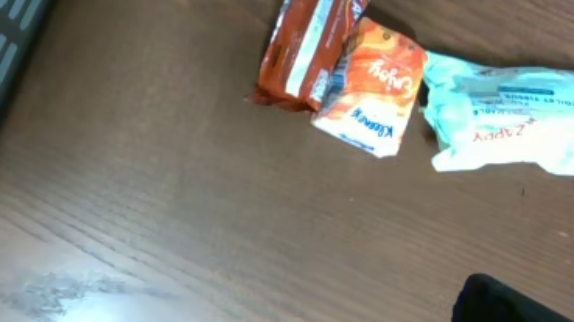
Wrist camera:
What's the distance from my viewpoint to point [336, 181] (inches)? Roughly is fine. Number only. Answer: 14
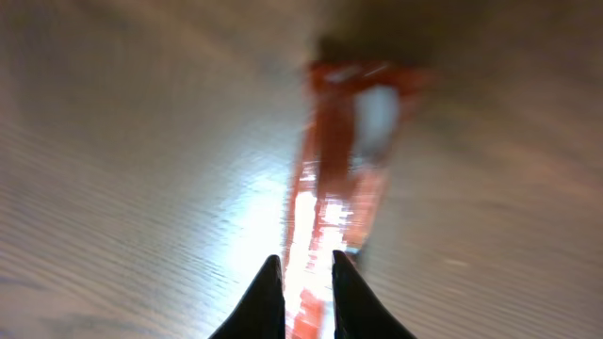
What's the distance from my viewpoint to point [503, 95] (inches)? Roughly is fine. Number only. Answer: 5
